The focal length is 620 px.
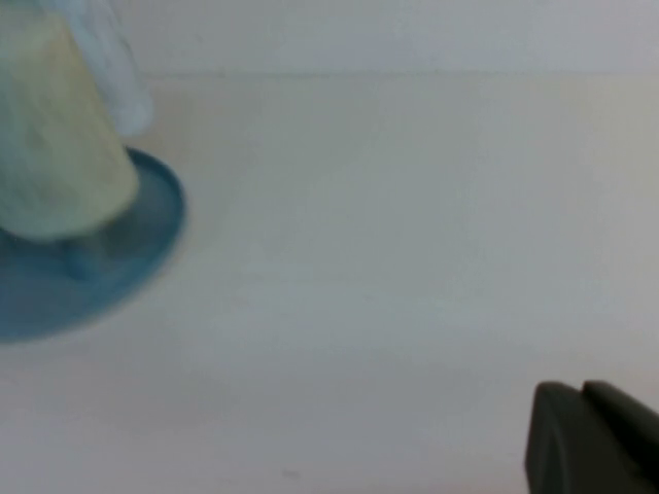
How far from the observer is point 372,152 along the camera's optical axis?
41.1 centimetres

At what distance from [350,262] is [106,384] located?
13.8 cm

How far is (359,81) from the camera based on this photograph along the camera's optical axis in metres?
0.473

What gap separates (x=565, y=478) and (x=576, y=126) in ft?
1.223

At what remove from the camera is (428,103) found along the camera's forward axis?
447 mm

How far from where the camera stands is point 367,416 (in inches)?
10.95

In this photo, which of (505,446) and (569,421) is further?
(505,446)

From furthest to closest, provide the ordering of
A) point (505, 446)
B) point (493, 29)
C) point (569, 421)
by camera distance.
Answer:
1. point (493, 29)
2. point (505, 446)
3. point (569, 421)

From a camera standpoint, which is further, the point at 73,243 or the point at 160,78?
the point at 160,78

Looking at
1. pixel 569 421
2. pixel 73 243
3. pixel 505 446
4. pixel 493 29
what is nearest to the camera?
pixel 569 421

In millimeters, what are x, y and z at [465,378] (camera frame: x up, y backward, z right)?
(-54, -286, 63)

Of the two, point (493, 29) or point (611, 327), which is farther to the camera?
point (493, 29)

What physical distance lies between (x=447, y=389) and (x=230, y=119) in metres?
0.258

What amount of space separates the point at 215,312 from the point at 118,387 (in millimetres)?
59

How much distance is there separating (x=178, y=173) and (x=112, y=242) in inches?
2.75

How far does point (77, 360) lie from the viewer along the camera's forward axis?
310 mm

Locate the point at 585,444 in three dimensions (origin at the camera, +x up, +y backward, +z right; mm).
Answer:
(-27, -93, 38)

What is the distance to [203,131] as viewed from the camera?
1.436 feet

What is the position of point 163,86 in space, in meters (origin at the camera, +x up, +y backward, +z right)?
(0.134, -0.486, -0.127)

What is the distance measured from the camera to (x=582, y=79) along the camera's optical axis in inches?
18.06

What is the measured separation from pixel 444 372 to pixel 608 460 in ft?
0.667

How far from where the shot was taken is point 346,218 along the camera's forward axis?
36.7 cm

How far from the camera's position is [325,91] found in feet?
1.528
